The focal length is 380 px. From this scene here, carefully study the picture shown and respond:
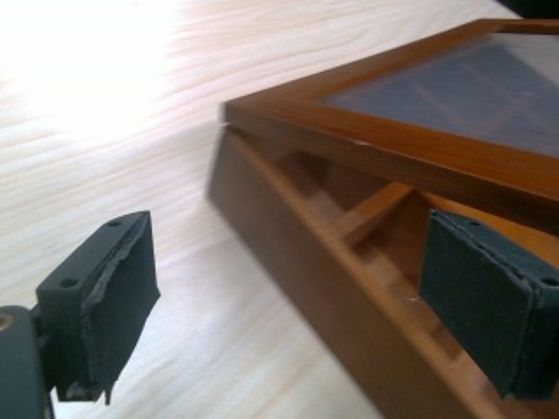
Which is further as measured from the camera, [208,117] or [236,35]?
[236,35]

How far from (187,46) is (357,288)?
22.1 cm

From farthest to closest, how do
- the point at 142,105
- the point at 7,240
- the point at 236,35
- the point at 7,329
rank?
the point at 236,35
the point at 142,105
the point at 7,240
the point at 7,329

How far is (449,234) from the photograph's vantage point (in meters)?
0.088

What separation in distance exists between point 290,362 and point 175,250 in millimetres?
74

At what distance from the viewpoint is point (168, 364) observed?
15.2 centimetres

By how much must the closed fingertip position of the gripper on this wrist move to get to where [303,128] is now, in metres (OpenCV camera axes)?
(0.007, -0.037, 0.029)

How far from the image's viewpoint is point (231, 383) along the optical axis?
15.5 centimetres

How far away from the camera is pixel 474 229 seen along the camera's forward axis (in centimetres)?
8.6

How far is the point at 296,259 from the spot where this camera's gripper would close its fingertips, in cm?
6.0

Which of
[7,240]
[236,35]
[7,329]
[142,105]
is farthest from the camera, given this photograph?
[236,35]

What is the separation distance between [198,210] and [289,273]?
59mm

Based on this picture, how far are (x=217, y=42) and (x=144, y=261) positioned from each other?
0.816 ft

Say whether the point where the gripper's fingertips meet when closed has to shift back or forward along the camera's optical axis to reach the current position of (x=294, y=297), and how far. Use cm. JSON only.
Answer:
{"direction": "forward", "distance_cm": 6.7}

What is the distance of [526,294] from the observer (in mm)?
66

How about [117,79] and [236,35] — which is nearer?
[117,79]

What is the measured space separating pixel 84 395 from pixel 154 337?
0.098 m

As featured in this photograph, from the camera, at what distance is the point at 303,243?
16.4cm

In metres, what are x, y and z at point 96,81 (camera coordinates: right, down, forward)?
(-0.114, -0.080, 0.227)

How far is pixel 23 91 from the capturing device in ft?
0.672

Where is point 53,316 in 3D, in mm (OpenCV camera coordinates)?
(-37, 18, 59)

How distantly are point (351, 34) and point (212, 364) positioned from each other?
1.049 ft

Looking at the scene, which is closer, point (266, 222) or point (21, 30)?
point (266, 222)

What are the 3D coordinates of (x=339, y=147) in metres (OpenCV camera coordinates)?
(0.020, -0.021, 0.131)

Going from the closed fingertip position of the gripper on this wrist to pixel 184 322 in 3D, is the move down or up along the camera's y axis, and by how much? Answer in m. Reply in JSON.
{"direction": "down", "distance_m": 0.043}

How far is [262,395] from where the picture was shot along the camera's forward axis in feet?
0.515

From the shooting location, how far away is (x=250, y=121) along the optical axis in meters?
0.165
